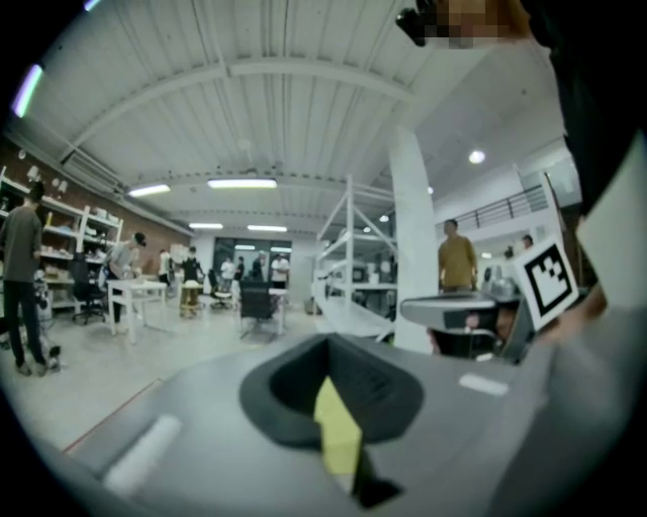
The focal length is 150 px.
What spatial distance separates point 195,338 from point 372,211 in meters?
3.105

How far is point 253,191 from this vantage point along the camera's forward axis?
3066 millimetres

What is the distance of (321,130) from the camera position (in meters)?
1.594

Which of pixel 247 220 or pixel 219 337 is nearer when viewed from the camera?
pixel 219 337

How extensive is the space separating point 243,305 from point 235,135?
243.3 cm

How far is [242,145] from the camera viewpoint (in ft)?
4.801

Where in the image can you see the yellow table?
(339, 436)

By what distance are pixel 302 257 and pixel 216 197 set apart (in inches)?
128.08

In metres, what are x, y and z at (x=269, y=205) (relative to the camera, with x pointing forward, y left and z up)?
(3.791, 1.451, 1.422)

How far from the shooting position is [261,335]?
2.333 m

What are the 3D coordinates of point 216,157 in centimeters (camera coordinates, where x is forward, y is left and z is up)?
(189.2, 173.6, 165.5)

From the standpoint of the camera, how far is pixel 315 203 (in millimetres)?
3676

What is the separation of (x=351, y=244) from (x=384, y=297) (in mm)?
3752

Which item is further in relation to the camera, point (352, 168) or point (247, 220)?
point (247, 220)

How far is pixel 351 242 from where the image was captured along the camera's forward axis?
3.889 ft

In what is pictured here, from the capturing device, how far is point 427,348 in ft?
3.214

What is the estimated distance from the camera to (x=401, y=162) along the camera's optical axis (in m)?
1.178

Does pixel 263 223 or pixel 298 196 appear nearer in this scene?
pixel 298 196
